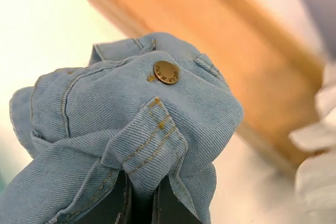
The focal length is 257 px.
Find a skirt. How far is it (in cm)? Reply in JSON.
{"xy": [334, 157], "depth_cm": 30.5}
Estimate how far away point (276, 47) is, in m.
0.556
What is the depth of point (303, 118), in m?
0.557
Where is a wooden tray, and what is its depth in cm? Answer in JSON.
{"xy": [236, 53], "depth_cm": 55.2}
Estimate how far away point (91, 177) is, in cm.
12.1
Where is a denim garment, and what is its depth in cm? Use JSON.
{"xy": [125, 112], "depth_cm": 11.8}
